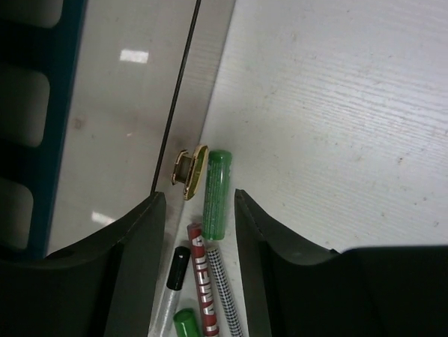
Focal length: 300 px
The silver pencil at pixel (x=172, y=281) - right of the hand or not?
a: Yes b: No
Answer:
b: No
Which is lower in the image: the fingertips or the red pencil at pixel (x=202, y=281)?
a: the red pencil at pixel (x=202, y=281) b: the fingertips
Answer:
a: the red pencil at pixel (x=202, y=281)
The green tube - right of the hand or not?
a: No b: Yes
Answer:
b: Yes
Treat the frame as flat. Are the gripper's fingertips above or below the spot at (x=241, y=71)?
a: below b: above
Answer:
a: below
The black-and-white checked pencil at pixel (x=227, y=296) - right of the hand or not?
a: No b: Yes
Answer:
b: Yes
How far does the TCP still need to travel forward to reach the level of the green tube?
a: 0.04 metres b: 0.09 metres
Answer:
a: 0.04 metres
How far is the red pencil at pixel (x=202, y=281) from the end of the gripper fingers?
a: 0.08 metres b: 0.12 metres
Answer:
b: 0.12 metres
